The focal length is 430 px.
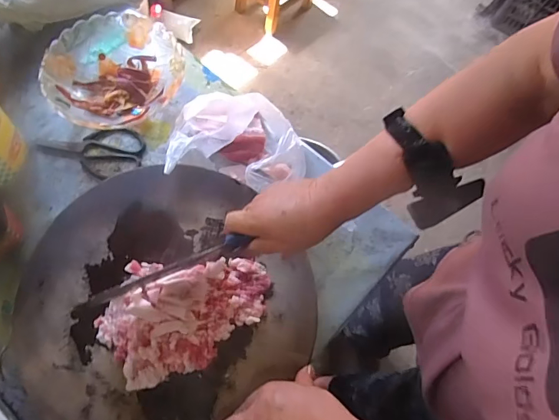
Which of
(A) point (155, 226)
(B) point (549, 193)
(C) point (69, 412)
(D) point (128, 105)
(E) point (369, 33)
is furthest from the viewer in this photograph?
(E) point (369, 33)

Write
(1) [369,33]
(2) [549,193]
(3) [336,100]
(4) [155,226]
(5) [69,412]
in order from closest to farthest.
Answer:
(2) [549,193] → (5) [69,412] → (4) [155,226] → (3) [336,100] → (1) [369,33]

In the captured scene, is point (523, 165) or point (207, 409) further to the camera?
point (207, 409)

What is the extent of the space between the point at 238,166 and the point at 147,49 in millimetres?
272

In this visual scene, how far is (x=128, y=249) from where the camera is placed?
0.552 meters

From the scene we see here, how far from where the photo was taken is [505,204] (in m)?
0.305

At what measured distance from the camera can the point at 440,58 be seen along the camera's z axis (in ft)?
6.029

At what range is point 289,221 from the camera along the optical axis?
0.441 m

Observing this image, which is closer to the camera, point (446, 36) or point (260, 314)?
point (260, 314)

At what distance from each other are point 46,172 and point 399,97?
1404mm

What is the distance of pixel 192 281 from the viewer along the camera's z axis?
0.519 m

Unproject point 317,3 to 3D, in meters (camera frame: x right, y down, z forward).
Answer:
(0.150, -0.882, 1.835)

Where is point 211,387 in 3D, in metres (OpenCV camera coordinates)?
(-0.084, 0.209, 0.506)

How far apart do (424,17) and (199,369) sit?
187.3 cm

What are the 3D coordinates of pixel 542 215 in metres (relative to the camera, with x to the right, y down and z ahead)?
(0.149, 0.002, 0.273)

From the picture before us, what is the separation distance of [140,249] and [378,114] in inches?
50.40

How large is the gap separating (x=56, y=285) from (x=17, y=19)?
0.482 m

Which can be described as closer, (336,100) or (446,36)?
(336,100)

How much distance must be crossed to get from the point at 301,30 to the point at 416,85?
0.509 metres

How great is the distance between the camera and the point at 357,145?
5.175ft

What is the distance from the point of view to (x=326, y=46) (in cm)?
175.2

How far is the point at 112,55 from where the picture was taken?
701 millimetres

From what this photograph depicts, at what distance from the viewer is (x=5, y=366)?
20.18 inches
